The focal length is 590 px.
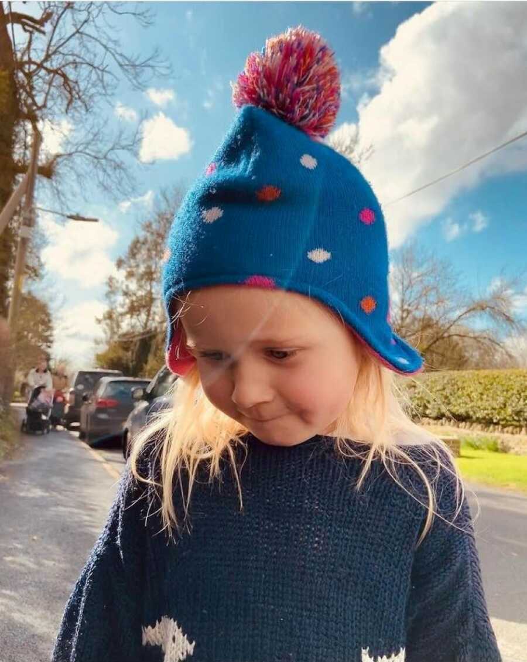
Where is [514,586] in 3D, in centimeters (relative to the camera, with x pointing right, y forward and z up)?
(150, 353, -152)

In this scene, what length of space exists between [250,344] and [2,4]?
37.9 feet

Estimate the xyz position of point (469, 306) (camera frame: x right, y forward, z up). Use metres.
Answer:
(5.14, 14.78, 0.61)

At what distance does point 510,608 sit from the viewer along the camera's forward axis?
3.16 m

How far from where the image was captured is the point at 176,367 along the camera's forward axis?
134 centimetres

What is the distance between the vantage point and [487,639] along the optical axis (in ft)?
3.60

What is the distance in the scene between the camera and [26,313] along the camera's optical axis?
1535cm

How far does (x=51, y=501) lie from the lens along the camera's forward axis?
5.07 meters

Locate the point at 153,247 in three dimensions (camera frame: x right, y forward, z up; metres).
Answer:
(-3.35, 18.12, 2.55)

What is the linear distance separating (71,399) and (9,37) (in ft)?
29.5

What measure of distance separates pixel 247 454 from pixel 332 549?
0.83 feet

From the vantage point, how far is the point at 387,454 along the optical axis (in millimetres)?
1209

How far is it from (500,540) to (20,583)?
355cm

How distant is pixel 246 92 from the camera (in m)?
1.27

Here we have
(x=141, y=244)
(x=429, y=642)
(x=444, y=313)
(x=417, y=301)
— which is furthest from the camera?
(x=141, y=244)

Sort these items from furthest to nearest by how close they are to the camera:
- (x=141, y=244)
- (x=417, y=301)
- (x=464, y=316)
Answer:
(x=141, y=244) > (x=464, y=316) > (x=417, y=301)

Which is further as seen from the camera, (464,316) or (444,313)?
(464,316)

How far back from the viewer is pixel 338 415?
118cm

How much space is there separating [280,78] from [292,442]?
74 centimetres

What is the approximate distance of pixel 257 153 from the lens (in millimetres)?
1103

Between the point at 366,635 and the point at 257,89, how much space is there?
1.09m

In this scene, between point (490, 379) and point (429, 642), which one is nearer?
point (429, 642)
